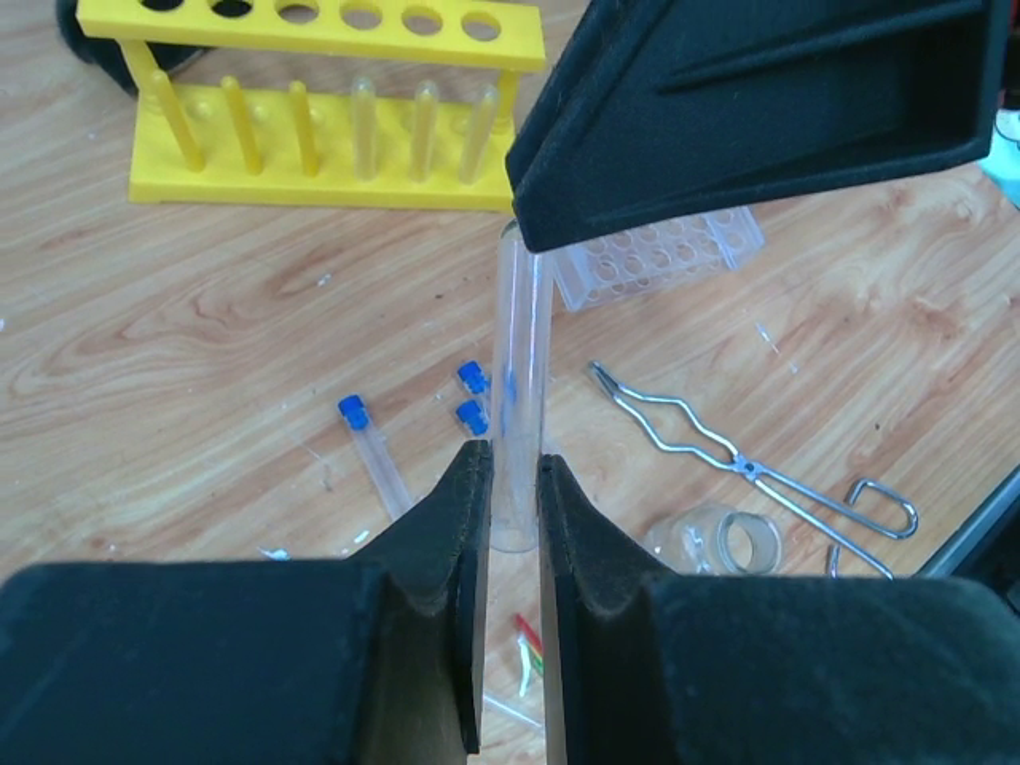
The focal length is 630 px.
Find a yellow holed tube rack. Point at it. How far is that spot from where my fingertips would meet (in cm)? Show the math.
Where the fingertips would meet: at (516, 465), depth ≈ 14.9 cm
Yellow holed tube rack: at (225, 142), depth ≈ 36.8 cm
Ahead = object depth − fingertip depth = 36.8 − 14.9 = 21.9 cm
Right of the fingertips ≈ -17.5 cm
Down from the fingertips ≈ -16.5 cm
Total distance = √(ahead² + right² + down²) = √(21.9² + (-17.5)² + (-16.5)²) = 32.5 cm
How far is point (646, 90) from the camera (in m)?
0.106
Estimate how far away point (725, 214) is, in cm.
40.6
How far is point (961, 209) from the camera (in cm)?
50.6
